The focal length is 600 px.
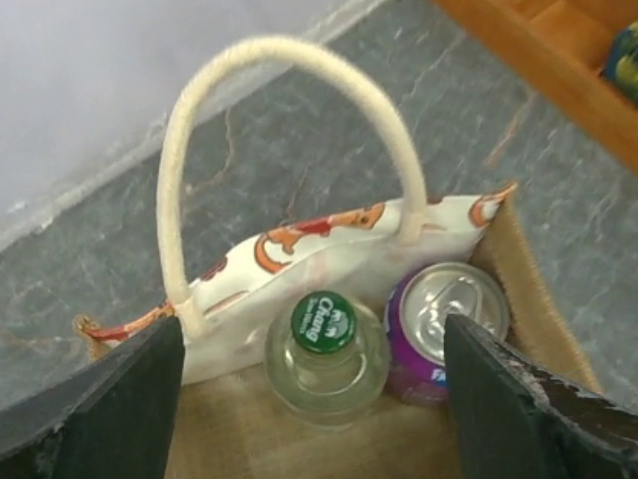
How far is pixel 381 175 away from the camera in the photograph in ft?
1.497

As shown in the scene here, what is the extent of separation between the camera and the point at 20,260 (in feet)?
1.427

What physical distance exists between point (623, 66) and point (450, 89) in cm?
12.8

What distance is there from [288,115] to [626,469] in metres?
0.440

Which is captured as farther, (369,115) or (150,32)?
(150,32)

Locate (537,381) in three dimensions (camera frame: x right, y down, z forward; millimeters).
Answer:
(37, 24, 99)

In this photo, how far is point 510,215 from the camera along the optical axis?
279mm

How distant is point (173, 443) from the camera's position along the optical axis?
0.384 m

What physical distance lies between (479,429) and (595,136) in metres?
0.407

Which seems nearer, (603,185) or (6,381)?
(6,381)

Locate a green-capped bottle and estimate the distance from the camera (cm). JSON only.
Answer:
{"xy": [323, 342], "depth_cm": 23.8}

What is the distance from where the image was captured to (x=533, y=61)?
0.464 meters

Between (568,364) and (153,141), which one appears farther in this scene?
(153,141)

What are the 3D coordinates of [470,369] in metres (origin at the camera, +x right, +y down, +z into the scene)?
(0.031, 0.026, 0.120)

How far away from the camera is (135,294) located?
16.65 inches

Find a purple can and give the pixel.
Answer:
[447,316]

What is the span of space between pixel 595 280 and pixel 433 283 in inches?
7.09

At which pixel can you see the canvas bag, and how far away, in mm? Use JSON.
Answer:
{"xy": [263, 473], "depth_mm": 374}

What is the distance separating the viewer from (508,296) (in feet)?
0.962

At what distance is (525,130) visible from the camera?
1.535ft

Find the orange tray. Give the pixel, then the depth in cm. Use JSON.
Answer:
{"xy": [594, 129], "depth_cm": 45.5}
